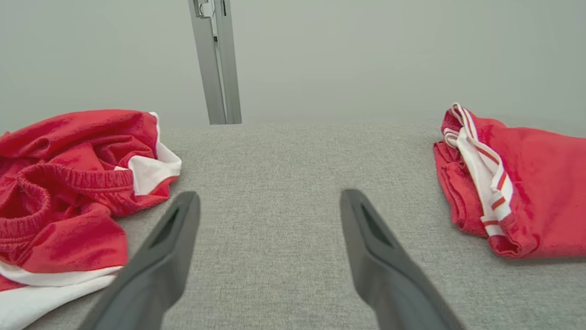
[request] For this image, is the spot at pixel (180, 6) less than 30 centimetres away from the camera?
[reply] no
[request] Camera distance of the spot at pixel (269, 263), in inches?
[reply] About 9.7 inches from the camera.
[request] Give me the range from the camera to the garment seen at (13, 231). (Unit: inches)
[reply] 8.1 inches or so.
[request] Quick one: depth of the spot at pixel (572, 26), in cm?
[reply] Roughly 69.4 centimetres.
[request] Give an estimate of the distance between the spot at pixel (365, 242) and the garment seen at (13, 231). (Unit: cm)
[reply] Close to 23.1 centimetres.
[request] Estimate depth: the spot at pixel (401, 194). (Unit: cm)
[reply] 31.7 centimetres.
